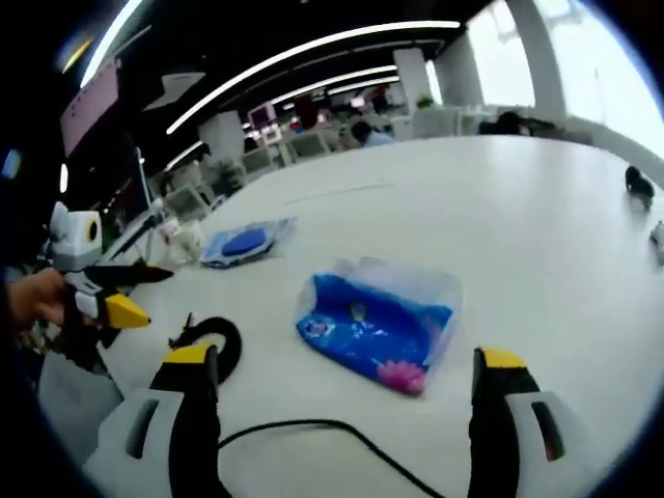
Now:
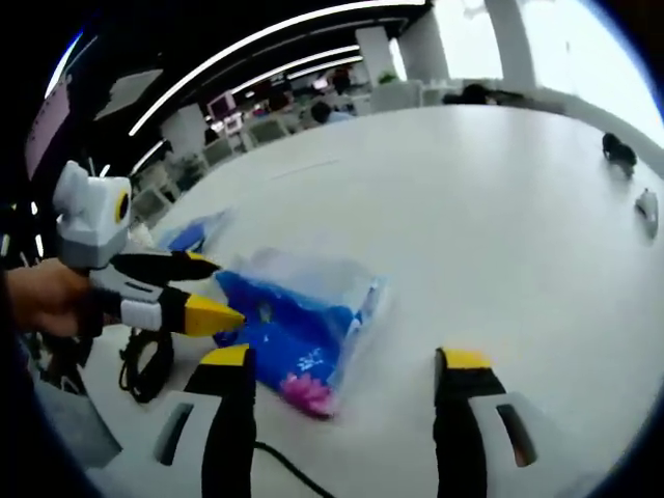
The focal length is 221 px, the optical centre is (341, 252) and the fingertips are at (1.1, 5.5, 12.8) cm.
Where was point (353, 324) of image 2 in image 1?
[449, 320]
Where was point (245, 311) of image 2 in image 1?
[337, 311]
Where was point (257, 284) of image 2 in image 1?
[360, 287]
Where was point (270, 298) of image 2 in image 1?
[369, 299]
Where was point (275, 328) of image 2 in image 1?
[368, 325]
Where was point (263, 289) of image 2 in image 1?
[364, 292]
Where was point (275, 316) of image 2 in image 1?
[369, 315]
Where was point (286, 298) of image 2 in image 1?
[388, 299]
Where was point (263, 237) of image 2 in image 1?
[328, 246]
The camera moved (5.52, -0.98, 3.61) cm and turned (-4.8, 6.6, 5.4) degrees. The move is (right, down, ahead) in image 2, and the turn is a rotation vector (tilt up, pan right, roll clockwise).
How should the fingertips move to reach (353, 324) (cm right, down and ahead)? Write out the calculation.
Match in image 1: (449, 320)
Lens distortion: too large to triangulate
Depth by eye ~ 11.8 cm
Right of the camera ~ 0.7 cm
Down from the camera ~ 4.0 cm
From the fingertips = (right, down, depth) - fingertips = (0.7, 4.0, 11.8) - (1.1, 5.5, 12.8) = (-0.4, -1.5, -1.0) cm
Is that point where the fingertips would close? maybe
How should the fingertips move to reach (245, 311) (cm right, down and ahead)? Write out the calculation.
Match in image 1: (337, 311)
Lens distortion: too large to triangulate
Depth by eye ~ 16.7 cm
Right of the camera ~ -8.0 cm
Down from the camera ~ 4.9 cm
From the fingertips = (right, down, depth) - fingertips = (-8.0, 4.9, 16.7) - (1.1, 5.5, 12.8) = (-9.1, -0.6, 3.9) cm
Is that point where the fingertips would close? no
